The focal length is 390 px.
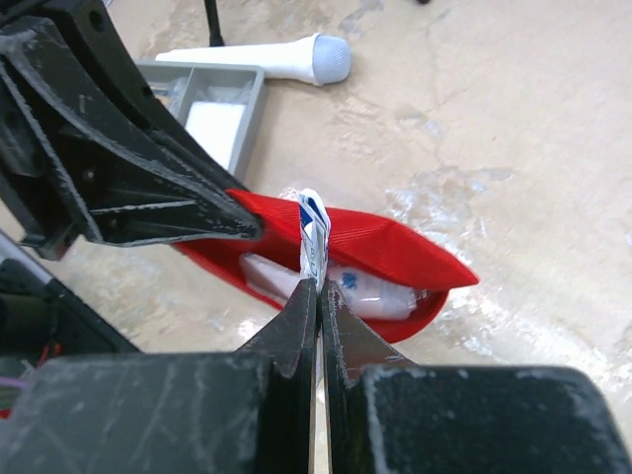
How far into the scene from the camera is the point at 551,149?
34.9cm

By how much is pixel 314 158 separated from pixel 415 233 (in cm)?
23.9

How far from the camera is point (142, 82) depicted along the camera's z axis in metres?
0.171

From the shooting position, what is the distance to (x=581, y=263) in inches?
12.69

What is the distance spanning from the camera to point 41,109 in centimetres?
14.1

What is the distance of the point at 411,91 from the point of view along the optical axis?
0.395m

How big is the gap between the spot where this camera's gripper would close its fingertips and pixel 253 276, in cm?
8.4

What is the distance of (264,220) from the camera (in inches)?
7.10

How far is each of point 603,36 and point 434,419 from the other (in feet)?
1.535

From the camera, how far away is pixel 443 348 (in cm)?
33.2

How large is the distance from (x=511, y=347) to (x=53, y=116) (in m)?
0.339

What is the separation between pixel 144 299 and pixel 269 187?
0.179m

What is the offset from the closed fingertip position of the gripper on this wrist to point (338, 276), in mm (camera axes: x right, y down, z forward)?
(9, -1, 53)

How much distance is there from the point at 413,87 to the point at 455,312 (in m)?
0.229

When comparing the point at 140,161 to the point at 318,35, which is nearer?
the point at 140,161

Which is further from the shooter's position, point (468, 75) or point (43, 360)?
point (43, 360)

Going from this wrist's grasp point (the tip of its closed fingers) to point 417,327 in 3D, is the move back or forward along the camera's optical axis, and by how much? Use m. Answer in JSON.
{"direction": "forward", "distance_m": 0.059}

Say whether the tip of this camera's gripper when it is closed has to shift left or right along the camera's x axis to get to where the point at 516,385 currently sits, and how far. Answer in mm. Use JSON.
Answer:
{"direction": "right", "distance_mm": 17}

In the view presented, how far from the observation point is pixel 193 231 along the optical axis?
7.78 inches

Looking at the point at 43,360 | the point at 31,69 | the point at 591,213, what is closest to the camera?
the point at 31,69

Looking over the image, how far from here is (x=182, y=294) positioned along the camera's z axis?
402 mm

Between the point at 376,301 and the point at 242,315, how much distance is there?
0.699 feet

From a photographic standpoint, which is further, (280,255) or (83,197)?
(280,255)

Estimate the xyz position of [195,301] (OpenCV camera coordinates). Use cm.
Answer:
(-13.2, 6.0, 39.7)

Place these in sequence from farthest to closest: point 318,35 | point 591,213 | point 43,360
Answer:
point 43,360 > point 318,35 > point 591,213

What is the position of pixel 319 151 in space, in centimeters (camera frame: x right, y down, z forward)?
(-0.5, -9.5, 40.4)

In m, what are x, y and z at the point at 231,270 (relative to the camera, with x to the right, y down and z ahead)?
(-0.053, 0.016, 0.225)
